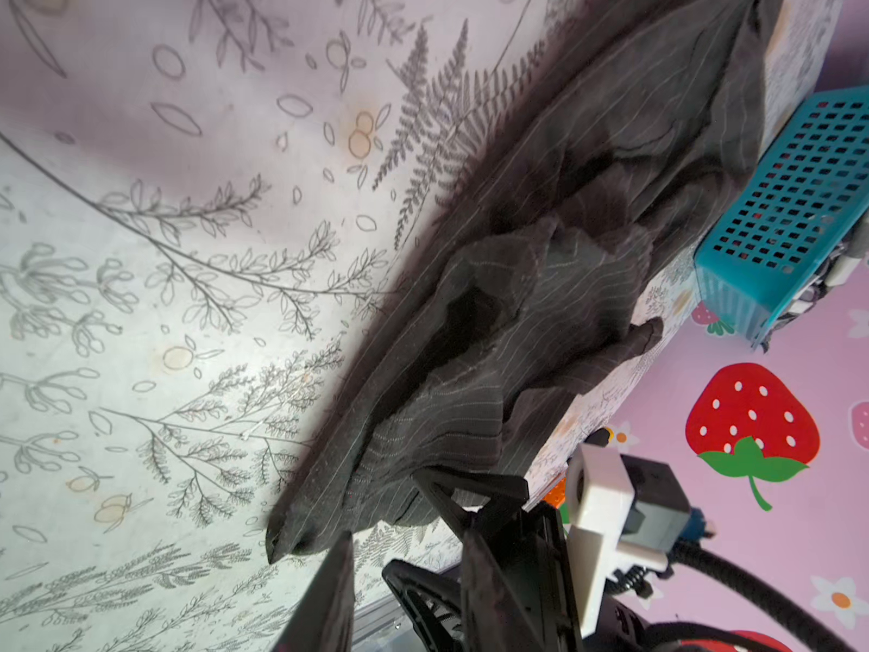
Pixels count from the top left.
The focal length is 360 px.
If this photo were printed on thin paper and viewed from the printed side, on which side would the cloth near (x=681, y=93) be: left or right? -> right
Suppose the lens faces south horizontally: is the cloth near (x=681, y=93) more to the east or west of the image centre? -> west
